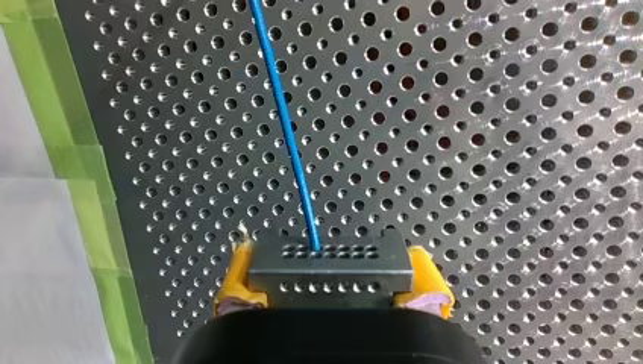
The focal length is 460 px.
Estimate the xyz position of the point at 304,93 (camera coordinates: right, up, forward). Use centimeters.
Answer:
(-1.3, 6.7, 30.2)

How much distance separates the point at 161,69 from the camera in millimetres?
318

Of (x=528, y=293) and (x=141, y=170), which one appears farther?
(x=141, y=170)

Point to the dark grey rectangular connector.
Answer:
(331,263)

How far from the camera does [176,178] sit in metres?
0.346

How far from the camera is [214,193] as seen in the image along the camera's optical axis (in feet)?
1.127

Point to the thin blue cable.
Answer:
(288,129)

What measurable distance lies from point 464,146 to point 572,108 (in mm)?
64

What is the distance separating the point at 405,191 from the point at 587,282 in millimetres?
135

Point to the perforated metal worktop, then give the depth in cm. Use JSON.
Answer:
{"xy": [492, 114], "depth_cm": 28.1}

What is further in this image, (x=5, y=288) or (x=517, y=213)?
(x=5, y=288)

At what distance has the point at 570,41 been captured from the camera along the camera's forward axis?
0.850ft

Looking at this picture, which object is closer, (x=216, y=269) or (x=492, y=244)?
(x=492, y=244)

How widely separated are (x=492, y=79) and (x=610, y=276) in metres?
0.154

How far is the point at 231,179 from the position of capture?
33.6cm

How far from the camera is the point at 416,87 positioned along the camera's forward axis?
0.285m

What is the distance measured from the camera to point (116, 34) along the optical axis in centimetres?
31.6

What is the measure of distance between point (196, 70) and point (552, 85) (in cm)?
22.6

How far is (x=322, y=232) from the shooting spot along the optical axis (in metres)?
0.336

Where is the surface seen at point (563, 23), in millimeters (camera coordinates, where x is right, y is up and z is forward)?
(134, 96, 256)
